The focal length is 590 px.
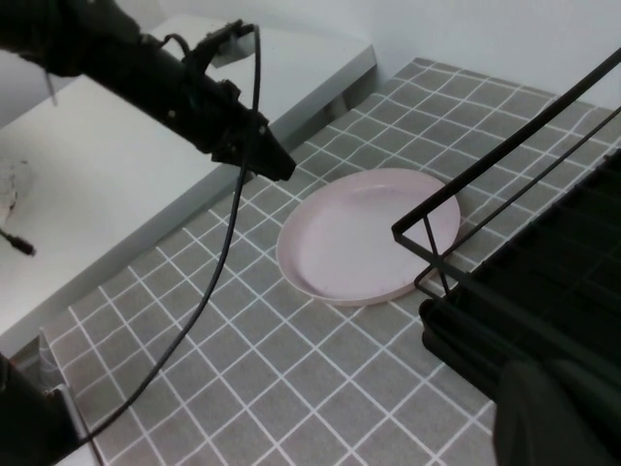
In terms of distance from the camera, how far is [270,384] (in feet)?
1.69

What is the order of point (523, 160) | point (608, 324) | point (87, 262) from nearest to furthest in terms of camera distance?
point (608, 324), point (523, 160), point (87, 262)

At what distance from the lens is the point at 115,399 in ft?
1.85

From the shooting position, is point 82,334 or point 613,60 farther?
point 82,334

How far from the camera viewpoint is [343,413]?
18.48 inches

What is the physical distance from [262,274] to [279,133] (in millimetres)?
319

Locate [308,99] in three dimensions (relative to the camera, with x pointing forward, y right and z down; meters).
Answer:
(0.882, -0.001, -0.219)

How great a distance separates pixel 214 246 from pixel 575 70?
0.43 meters

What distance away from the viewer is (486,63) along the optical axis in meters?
0.73

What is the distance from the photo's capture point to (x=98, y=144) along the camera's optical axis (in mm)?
999

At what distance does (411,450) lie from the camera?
428 millimetres

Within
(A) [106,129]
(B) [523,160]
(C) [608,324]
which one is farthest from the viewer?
(A) [106,129]

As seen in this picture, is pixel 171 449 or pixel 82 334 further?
pixel 82 334

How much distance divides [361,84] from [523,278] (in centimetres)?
58.1

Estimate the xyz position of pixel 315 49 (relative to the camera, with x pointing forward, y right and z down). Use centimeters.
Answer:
(97.1, 1.2, -32.2)

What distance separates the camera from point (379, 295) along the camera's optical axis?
0.53 m

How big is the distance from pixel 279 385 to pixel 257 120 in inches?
9.43

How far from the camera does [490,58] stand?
2.357 feet

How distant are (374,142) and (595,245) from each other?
31.4 centimetres

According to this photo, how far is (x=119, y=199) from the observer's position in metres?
0.85

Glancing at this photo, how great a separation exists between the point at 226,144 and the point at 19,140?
756mm

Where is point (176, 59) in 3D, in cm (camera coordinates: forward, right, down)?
(51.4, -11.5, -16.2)
